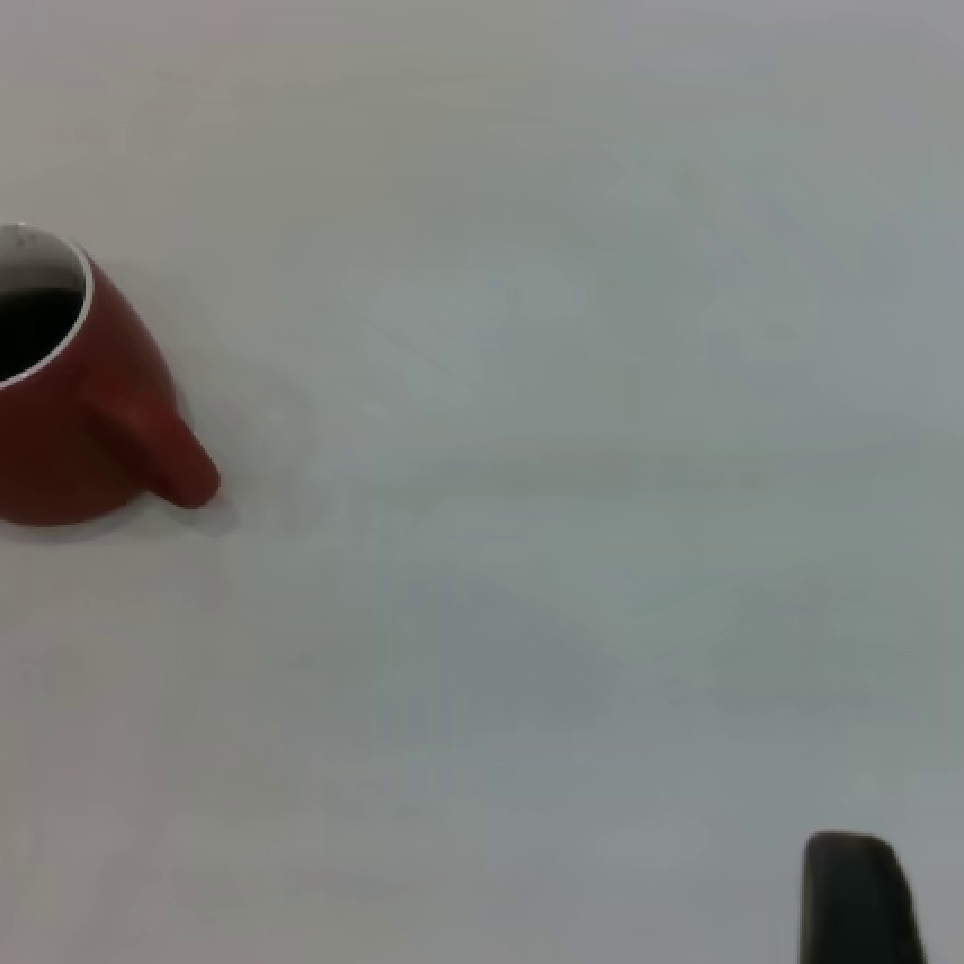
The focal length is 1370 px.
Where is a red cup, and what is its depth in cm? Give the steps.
Position in the image: (37, 384)
Opposite edges: (35, 230), (74, 523)
Size in the image = sqrt((74 - 35)^2 + (523 - 230)^2) = 296 px
Physical size: about 11.4 cm
Depth = focal length * physical size / size in the image = 1370 * 11.4 / 296 = 52.8 cm
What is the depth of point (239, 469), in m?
0.571
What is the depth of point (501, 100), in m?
0.679
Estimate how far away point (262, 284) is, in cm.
62.0
